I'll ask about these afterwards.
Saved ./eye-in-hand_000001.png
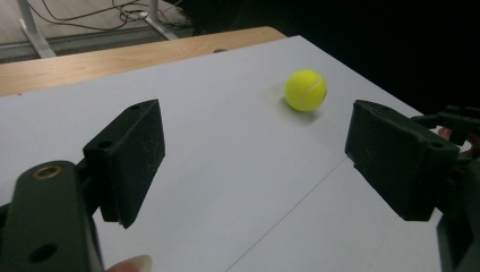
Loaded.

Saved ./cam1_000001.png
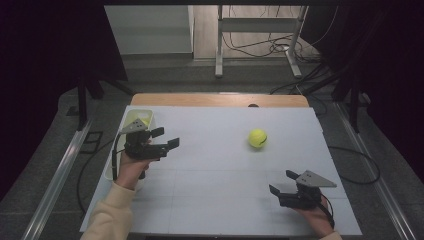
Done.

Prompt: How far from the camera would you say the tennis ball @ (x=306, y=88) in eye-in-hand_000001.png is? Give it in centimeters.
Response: 36.7

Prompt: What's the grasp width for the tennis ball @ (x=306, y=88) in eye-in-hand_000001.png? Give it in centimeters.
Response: 6.5

